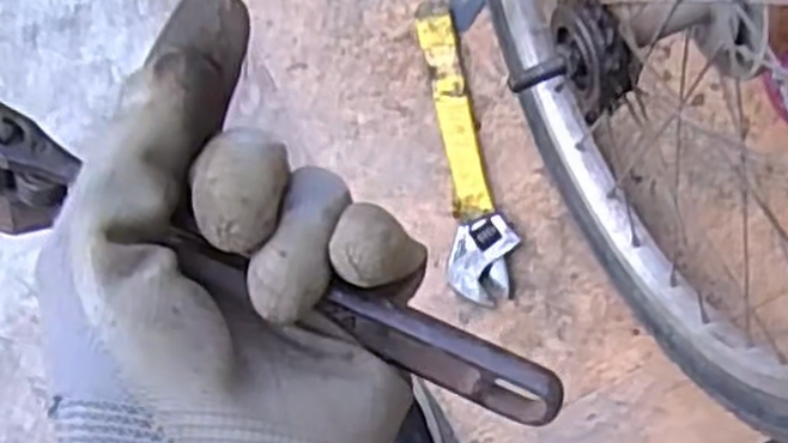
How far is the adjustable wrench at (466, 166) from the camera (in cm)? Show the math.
Opposite edges: (445, 7), (484, 307)
Actual span across the line of sight ≈ 23.9 cm
Span in the image = sqrt((484 - 445)^2 + (307 - 7)^2) = 303 px
Focal length ≈ 910 px
Distance from the camera = focal length * actual span / span in the image = 910 * 23.9 / 303 = 71.8 cm
